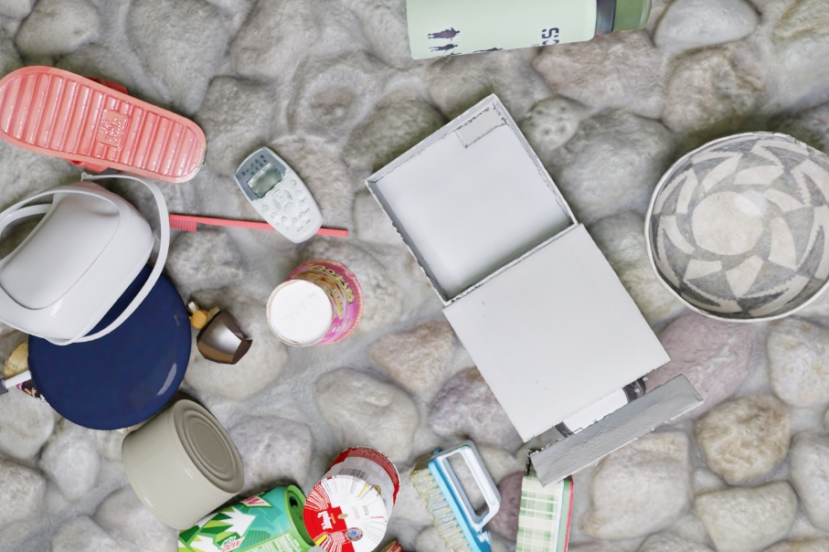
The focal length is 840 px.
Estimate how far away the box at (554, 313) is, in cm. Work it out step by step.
Endpoints: (421, 142), (624, 446)
Real size ≈ 37.2 cm
Size in the image = sqrt((624 - 421)^2 + (446 - 142)^2) = 366 px
Distance = focal length * real size / size in the image = 840 * 37.2 / 366 = 85.4 cm
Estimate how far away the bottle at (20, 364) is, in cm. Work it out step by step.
Endpoints: (10, 352), (125, 435)
Real size ≈ 17.0 cm
Size in the image = sqrt((125 - 10)^2 + (435 - 352)^2) = 142 px
Distance = focal length * real size / size in the image = 840 * 17.0 / 142 = 100.6 cm
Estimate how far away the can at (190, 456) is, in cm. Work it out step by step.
Endpoints: (149, 420), (211, 512)
Real size ≈ 12.5 cm
Size in the image = sqrt((211 - 149)^2 + (512 - 420)^2) = 111 px
Distance = focal length * real size / size in the image = 840 * 12.5 / 111 = 94.6 cm
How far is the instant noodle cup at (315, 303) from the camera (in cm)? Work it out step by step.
Endpoints: (266, 303), (363, 302)
Real size ≈ 10.3 cm
Size in the image = sqrt((363 - 266)^2 + (303 - 302)^2) = 97 px
Distance = focal length * real size / size in the image = 840 * 10.3 / 97 = 89.2 cm
